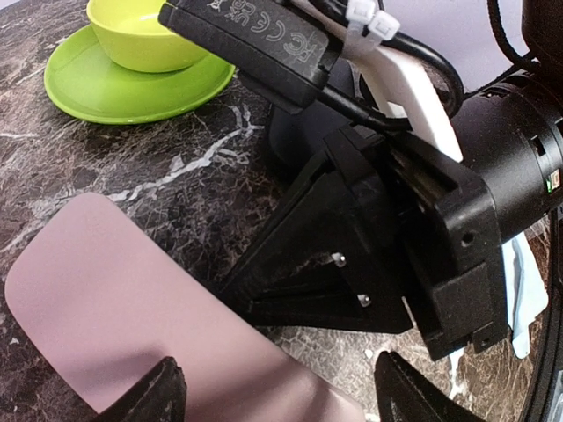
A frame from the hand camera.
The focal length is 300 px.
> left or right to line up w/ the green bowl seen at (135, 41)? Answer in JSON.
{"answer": "left"}
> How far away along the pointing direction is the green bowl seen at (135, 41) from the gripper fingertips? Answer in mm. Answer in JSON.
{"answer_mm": 121}
